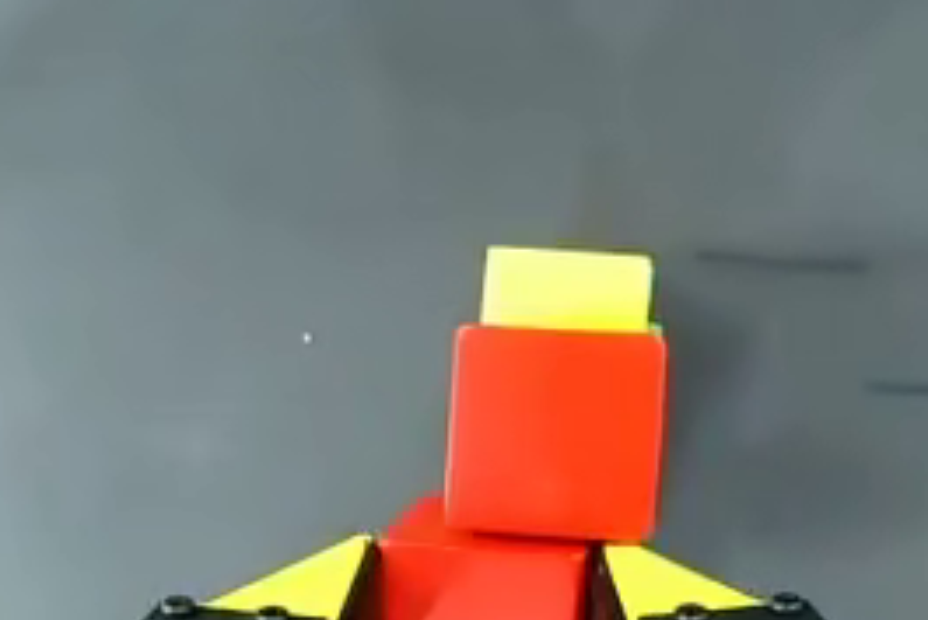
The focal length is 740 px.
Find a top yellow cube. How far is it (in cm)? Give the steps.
Pixel: (537, 285)
Edges: (485, 286), (650, 294)
Span in the image = √((650 − 485)² + (294 − 286)²) = 165 px
True span ≈ 3.0 cm
Distance = focal length × true span / span in the image = 740 × 3.0 / 165 = 13.5 cm
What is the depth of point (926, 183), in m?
0.207
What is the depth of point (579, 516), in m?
0.100
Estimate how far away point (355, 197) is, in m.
0.235
